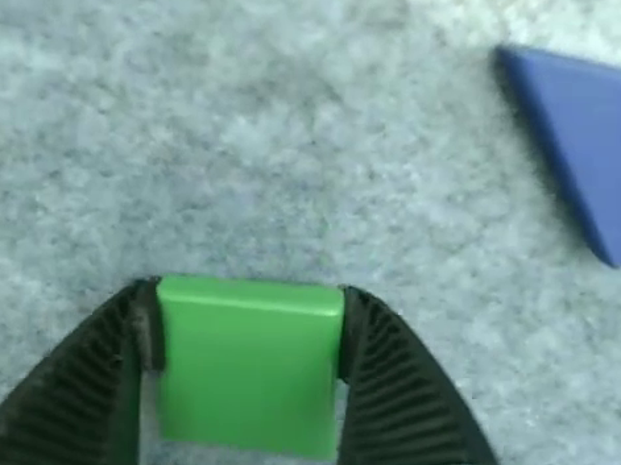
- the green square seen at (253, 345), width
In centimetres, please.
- approximately 3.2 centimetres
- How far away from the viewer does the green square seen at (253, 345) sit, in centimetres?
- approximately 10.9 centimetres
